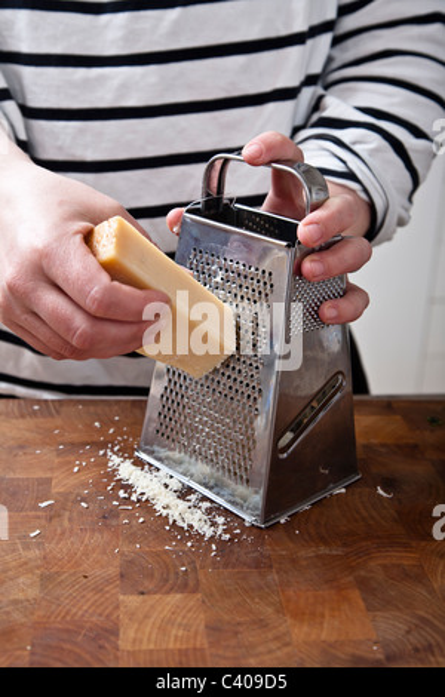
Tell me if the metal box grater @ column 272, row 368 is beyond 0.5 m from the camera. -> yes
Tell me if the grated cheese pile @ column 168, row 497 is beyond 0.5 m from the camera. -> yes
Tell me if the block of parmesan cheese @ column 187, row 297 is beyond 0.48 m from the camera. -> yes
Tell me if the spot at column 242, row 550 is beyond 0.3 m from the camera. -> yes
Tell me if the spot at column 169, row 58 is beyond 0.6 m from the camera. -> yes
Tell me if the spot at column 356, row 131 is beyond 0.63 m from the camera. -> yes
